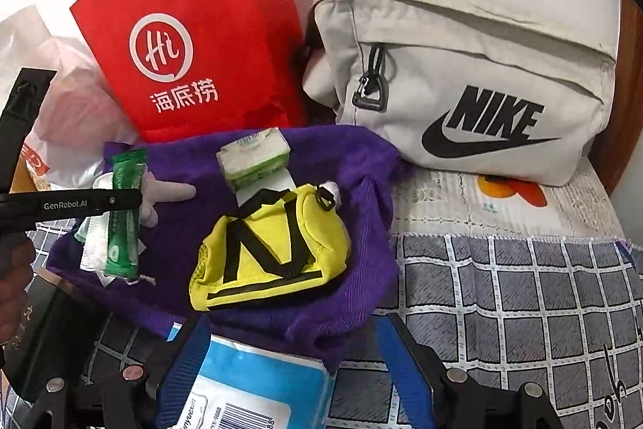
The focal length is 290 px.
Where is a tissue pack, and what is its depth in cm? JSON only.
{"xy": [252, 154], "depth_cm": 21.1}
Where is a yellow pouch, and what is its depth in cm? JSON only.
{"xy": [274, 245], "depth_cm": 19.1}
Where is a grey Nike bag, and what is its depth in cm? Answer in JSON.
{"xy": [475, 78], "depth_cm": 17.2}
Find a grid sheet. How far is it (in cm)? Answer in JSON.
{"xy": [521, 306], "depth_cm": 16.1}
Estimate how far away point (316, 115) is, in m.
0.317
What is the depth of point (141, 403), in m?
0.060
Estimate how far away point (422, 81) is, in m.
0.195
